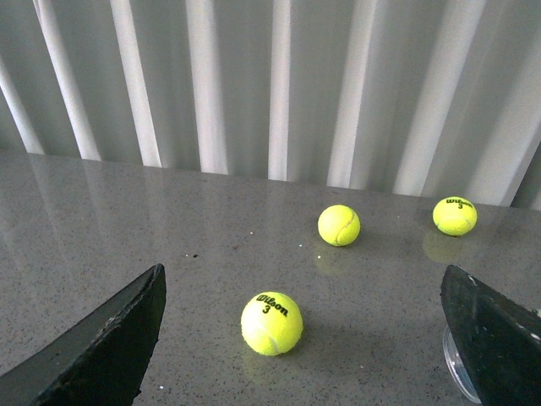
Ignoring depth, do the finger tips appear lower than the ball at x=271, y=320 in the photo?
no
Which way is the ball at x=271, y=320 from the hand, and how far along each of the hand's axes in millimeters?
left by 7 / down by 210 / forward by 170
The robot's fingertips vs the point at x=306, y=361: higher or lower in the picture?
higher
